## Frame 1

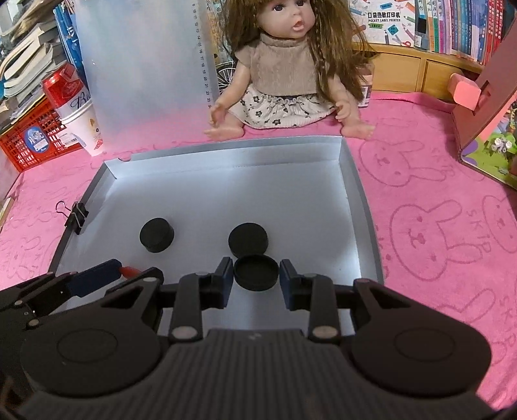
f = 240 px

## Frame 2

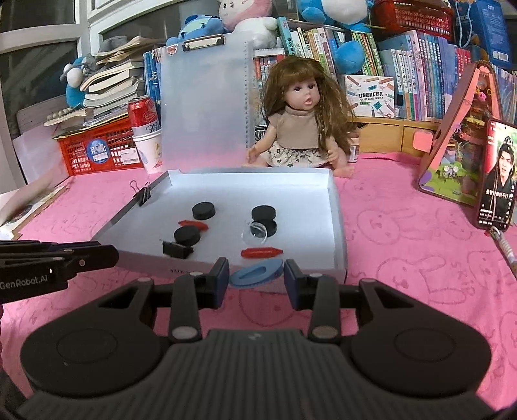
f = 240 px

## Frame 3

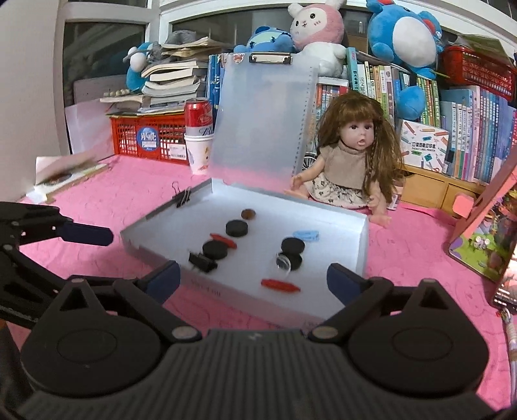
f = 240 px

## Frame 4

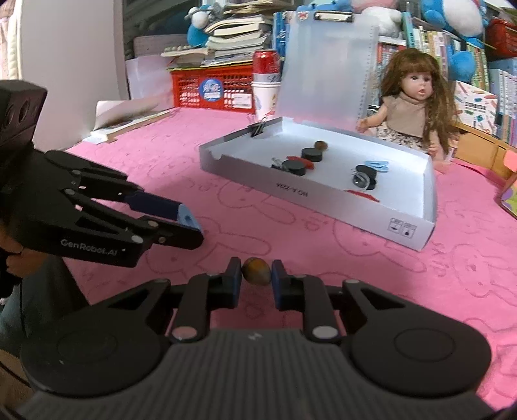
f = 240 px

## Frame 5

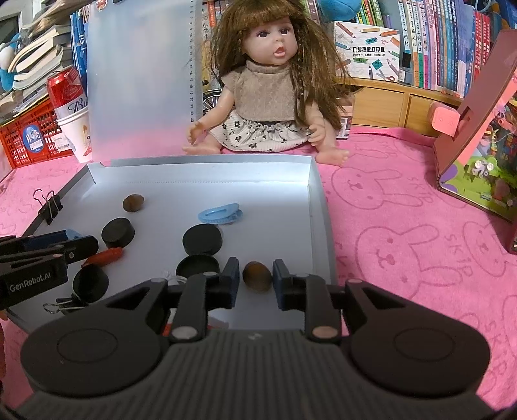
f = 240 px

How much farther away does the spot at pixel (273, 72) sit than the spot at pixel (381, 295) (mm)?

199

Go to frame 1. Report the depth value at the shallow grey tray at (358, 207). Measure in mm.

186

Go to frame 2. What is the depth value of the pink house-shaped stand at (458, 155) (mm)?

288

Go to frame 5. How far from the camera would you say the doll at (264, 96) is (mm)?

294

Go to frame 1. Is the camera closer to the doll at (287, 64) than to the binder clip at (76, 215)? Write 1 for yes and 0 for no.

0

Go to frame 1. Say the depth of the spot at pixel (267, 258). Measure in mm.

165

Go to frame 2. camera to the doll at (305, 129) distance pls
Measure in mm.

439

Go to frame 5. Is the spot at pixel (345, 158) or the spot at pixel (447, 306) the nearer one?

spot at pixel (447, 306)

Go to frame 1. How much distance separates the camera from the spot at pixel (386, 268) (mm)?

172

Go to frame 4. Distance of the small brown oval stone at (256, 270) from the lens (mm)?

145

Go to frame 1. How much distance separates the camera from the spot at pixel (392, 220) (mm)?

198

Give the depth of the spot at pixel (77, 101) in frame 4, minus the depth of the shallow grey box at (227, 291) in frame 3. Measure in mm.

268

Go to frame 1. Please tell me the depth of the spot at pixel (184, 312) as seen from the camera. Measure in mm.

66

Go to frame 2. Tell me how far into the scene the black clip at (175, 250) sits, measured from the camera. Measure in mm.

264

